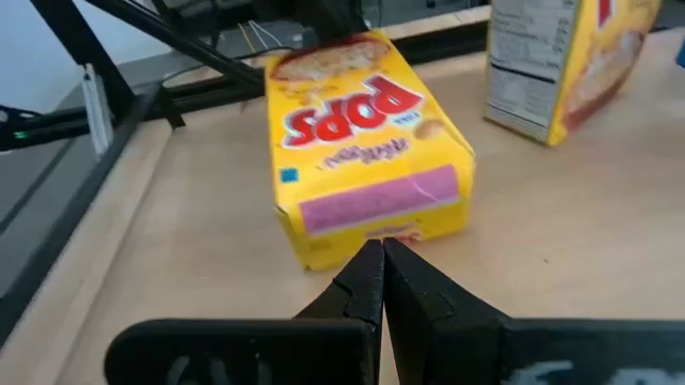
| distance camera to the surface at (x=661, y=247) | 12.7 cm |
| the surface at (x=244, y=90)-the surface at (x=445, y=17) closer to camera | The surface at (x=244, y=90) |
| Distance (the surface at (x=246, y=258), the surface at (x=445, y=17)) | 68.8 cm |
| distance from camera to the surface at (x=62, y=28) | 46.8 cm |
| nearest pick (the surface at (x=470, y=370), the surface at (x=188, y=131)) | The surface at (x=470, y=370) |
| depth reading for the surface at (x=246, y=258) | 15.6 cm |
